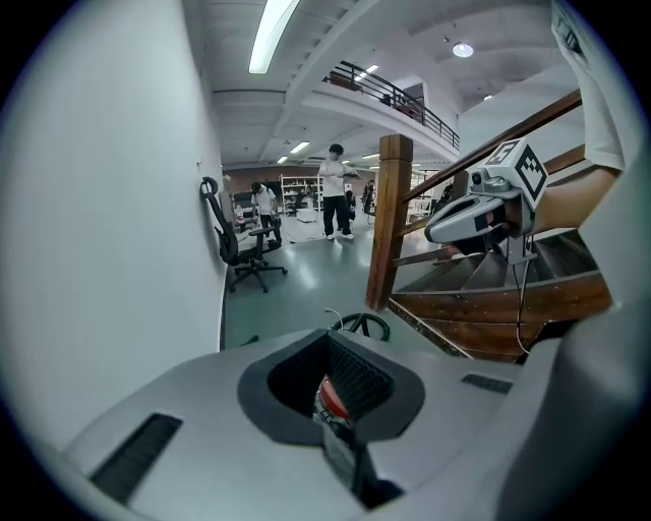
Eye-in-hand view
The point at 252,317: less than 2 m from camera?
[A] Yes
[B] No
Answer: [A]
depth of the point at 191,262
[A] 0.5 m
[B] 1.2 m
[C] 0.8 m
Answer: [C]
I need to know which is nearer the camera, the point at 368,266 or the point at 257,266.
[A] the point at 368,266
[B] the point at 257,266
Answer: [B]
What distance is the point at 259,284 from the camera at?
[A] 1.6 m
[B] 3.4 m
[C] 0.8 m
Answer: [A]
